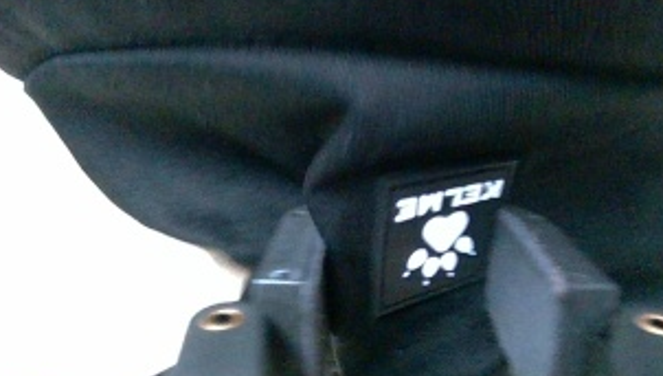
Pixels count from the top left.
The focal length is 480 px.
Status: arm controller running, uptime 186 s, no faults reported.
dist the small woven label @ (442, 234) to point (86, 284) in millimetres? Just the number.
153
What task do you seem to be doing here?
Handling dark fabric
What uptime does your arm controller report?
186 s
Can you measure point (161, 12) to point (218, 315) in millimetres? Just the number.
54
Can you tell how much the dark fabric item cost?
No, I can't tell its price from this photo.
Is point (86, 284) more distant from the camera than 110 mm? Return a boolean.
true
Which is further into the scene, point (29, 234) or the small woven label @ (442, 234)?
point (29, 234)
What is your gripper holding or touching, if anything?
My gripper's fingers are at a dark fabric item, on either side of its logo patch, but I can't tell if they are gripping it.
